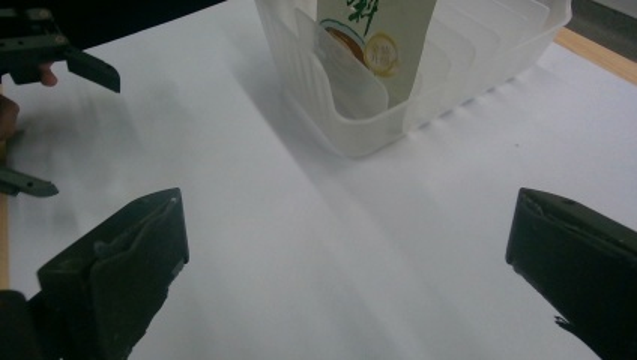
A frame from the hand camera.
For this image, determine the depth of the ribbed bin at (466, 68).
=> approximately 236 mm
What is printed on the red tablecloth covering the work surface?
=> The surface is white and plain, not red.
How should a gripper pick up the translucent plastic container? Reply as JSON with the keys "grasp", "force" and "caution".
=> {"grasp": "pinch one wall at the rim", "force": "gentle", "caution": "keep it level so the contents do not tip out"}
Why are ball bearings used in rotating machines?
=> They reduce friction between moving parts so that shafts can turn smoothly.
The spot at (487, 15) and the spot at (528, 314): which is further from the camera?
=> the spot at (487, 15)
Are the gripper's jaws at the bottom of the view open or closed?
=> Open.
